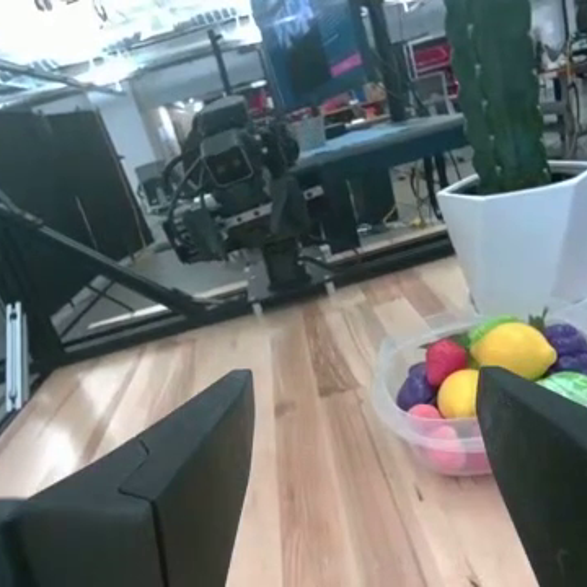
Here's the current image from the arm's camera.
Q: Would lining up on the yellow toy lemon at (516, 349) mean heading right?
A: Yep
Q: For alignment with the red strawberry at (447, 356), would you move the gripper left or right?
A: Right
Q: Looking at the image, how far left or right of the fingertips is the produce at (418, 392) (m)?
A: 0.065 m to the right
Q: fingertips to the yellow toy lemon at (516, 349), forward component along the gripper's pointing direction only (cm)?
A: About 22.6 cm
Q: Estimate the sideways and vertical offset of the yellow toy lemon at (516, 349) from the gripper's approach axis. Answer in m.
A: 0.123 m to the right, then 0.103 m down
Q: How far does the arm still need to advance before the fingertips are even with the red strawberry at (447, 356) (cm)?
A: About 25.6 cm
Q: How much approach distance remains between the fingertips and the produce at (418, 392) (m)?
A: About 0.249 m
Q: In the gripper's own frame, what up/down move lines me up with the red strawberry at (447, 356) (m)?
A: 0.123 m down
